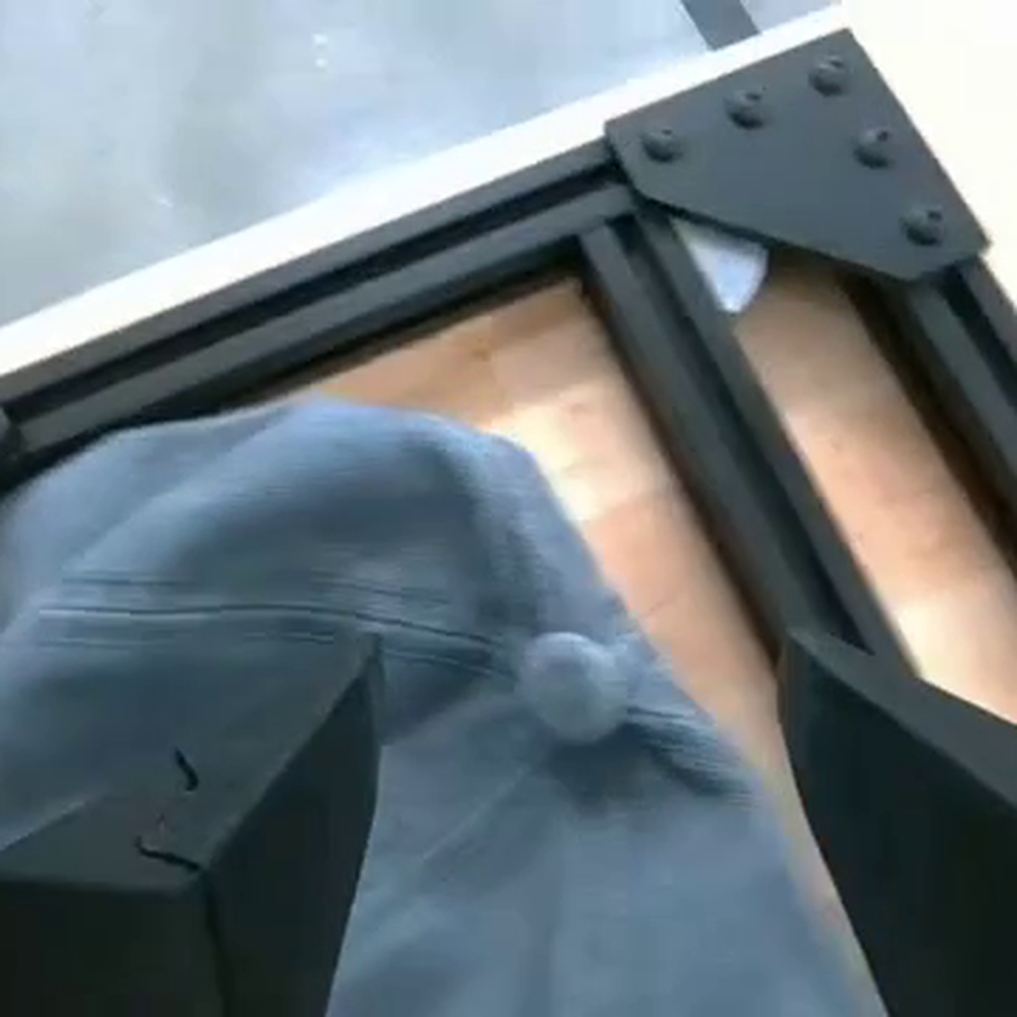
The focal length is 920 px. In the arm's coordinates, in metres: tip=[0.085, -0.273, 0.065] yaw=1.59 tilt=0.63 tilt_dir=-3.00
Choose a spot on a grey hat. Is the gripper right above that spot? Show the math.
Grey hat: at (583, 888)
Where the gripper would land: (596, 687)
Offset right in the picture ≈ -0.003 m
Offset up in the picture ≈ -0.032 m
Picture right, in the arm's axes = (cos(yaw), sin(yaw)) = (cos(1.59), sin(1.59)) = (-0.019, 1.000)
Picture up, in the arm's axes = (-sin(yaw), cos(yaw)) = (-1.000, -0.019)
Move = offset right * picture right + offset up * picture up = -0.003 * (-0.019, 1.000) + (-0.032) * (-1.000, -0.019) = (0.032, -0.002) m
Goal = tip + move = (0.085, -0.273) + (0.032, -0.002) = (0.117, -0.275) m
Distance to move = sqrt(0.032^2 + (-0.002)^2) = 0.032 m
Lined up (within 0.02 m)? 0.032 >= 0.02, so no
